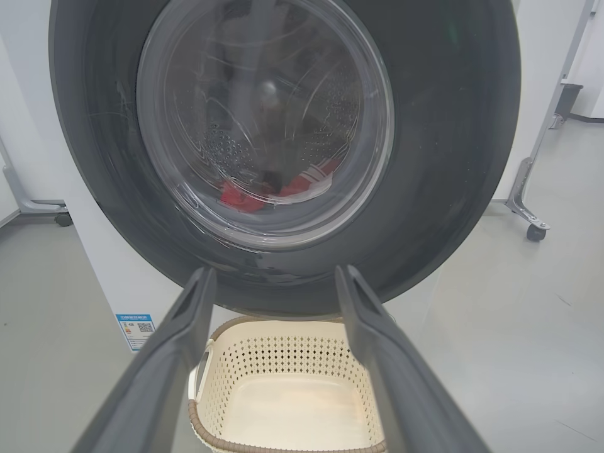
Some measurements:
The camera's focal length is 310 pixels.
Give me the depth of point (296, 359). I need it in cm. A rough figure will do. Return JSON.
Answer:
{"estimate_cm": 56}
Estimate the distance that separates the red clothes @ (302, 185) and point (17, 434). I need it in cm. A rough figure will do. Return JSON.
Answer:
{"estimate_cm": 63}
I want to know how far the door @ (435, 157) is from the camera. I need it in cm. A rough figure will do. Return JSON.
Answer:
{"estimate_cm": 35}
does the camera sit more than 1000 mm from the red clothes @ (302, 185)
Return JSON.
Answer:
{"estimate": false}
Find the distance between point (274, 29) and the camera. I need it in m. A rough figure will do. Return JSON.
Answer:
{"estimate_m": 0.36}
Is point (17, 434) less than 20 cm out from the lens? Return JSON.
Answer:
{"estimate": false}
